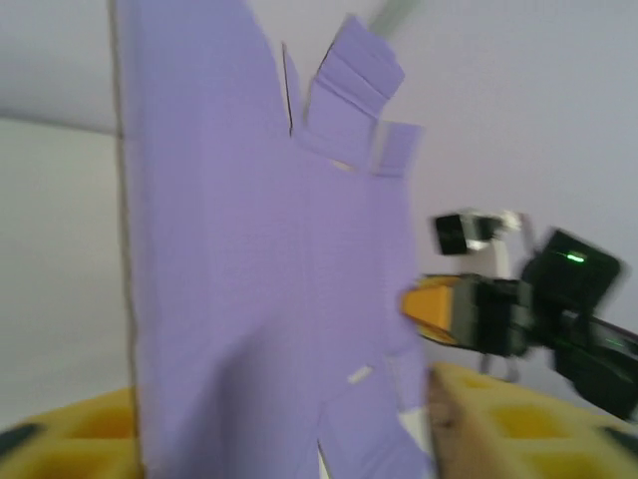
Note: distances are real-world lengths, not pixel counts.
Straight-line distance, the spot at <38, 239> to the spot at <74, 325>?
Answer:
roughly 10.8 centimeters
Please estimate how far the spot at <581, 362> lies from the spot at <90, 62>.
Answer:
roughly 65.2 centimeters
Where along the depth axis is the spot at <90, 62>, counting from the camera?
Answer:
roughly 50.5 centimeters
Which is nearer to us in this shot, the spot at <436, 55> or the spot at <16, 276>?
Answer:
the spot at <16, 276>
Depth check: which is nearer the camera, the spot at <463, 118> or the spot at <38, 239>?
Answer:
the spot at <38, 239>
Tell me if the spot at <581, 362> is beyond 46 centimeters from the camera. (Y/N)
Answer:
N
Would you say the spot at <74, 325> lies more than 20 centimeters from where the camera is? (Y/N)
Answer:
Y
